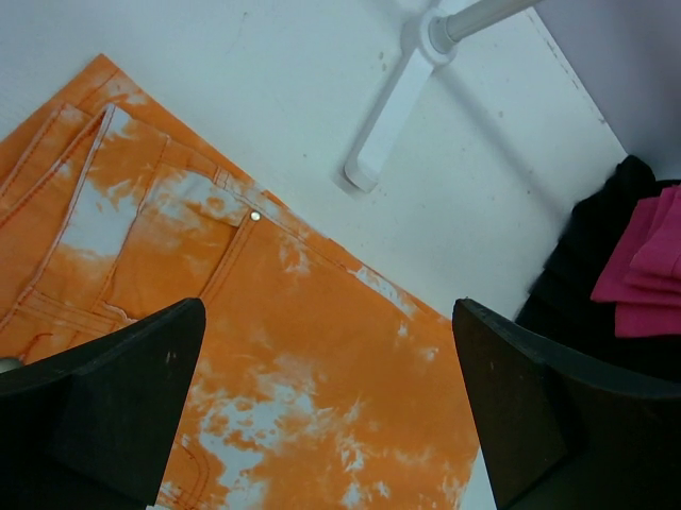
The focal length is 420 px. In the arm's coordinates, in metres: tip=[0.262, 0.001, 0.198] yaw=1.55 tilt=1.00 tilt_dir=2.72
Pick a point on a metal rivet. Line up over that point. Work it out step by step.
Metal rivet: pixel (253, 216)
Spot straight below the gripper: (206, 283)
Gap right in the image ~ 0.032 m
Gap up in the image ~ 0.050 m
Image right, in the arm's axes = (cos(yaw), sin(yaw)) = (cos(1.55), sin(1.55)) = (0.021, 1.000)
Image up, in the arm's axes = (-sin(yaw), cos(yaw)) = (-1.000, 0.021)
Move = gap right * image right + gap up * image up = 0.032 * (0.021, 1.000) + 0.050 * (-1.000, 0.021) = (-0.049, 0.033) m
Goal = tip + move = (0.262, 0.001) + (-0.049, 0.033) = (0.213, 0.034) m
Distance to move = sqrt((-0.049)**2 + 0.033**2) = 0.059 m
Lined up to begin with (within 0.02 m)? 0.059 >= 0.02, so no
